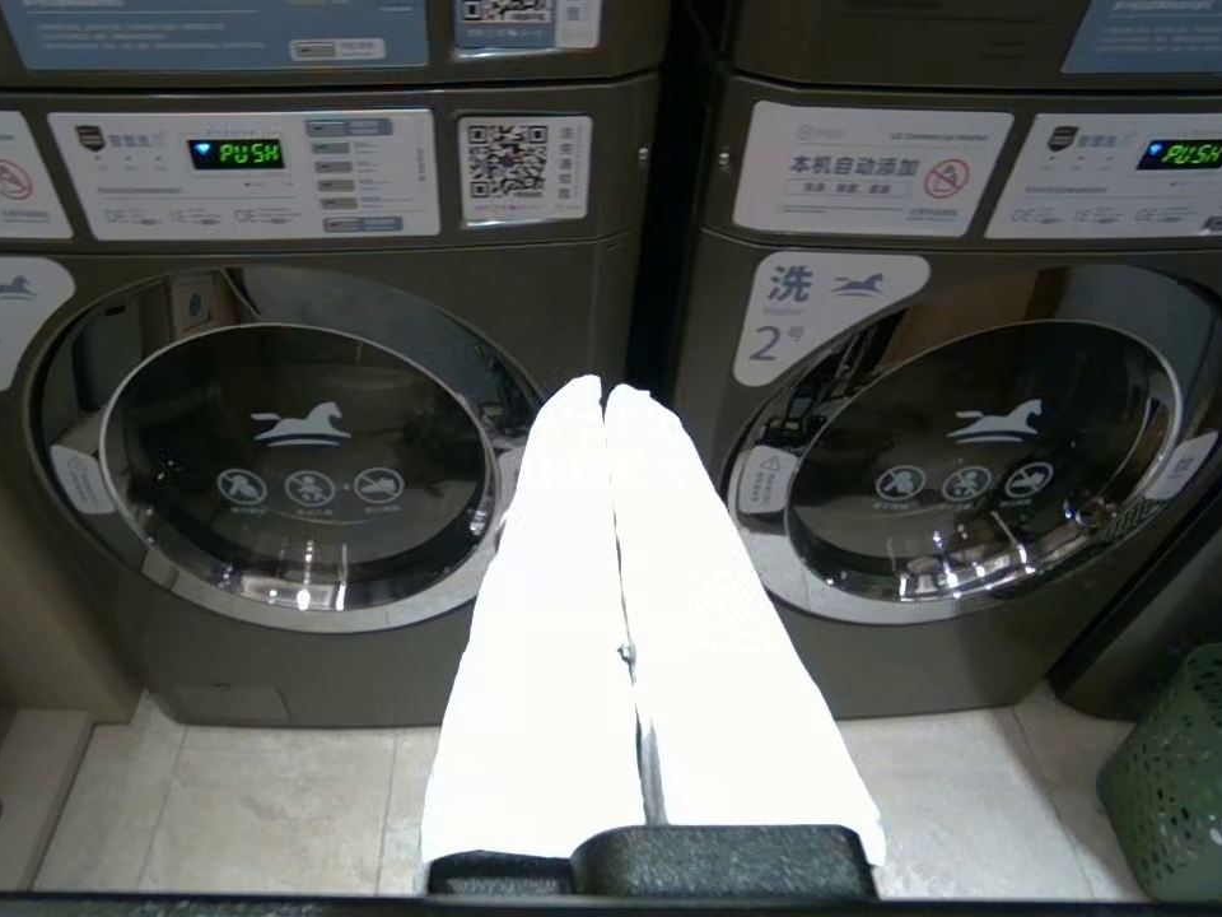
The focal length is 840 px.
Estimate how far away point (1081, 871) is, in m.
1.19
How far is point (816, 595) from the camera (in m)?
1.07
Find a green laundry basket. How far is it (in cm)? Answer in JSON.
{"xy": [1218, 781], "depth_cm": 101.3}
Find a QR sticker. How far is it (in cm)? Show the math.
Location: (522, 154)
Opposite edges: (465, 171), (588, 169)
Apparent size = √((588 − 465)² + (171 − 169)²) = 123 px
Real size ≈ 9.7 cm
Depth = focal length × real size / apparent size = 840 × 9.7 / 123 = 66.2 cm
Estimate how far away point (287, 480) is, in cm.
92.3
